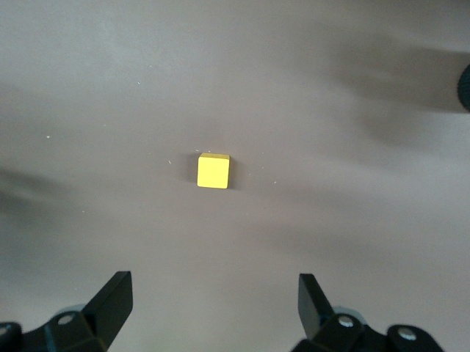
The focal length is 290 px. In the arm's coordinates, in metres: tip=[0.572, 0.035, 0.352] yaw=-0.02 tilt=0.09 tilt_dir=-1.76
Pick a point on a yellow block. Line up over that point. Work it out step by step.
Yellow block: at (213, 166)
Going straight down, the gripper lands at: (231, 170)
Error right in the picture ≈ -0.028 m
Error up in the picture ≈ 0.015 m
Picture right, in the arm's axes = (cos(yaw), sin(yaw)) = (cos(-0.02), sin(-0.02)) = (1.000, -0.020)
Picture up, in the arm's axes = (-sin(yaw), cos(yaw)) = (0.020, 1.000)
Move = error right · picture right + error up · picture up = -0.028 · (1.000, -0.020) + 0.015 · (0.020, 1.000) = (-0.028, 0.016) m
Target = tip + move = (0.572, 0.035) + (-0.028, 0.016) = (0.544, 0.051) m
Distance to move = √((-0.028)² + 0.016²) = 0.032 m
Already lined up (within 0.02 m)? 0.032 ≥ 0.02, so no
